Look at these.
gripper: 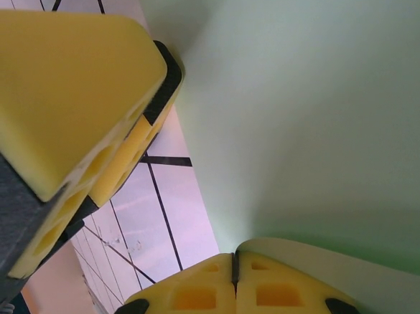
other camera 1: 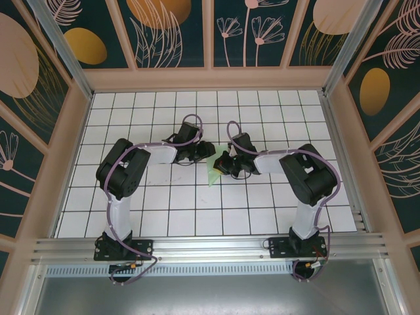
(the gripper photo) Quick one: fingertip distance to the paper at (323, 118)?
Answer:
0.056 m
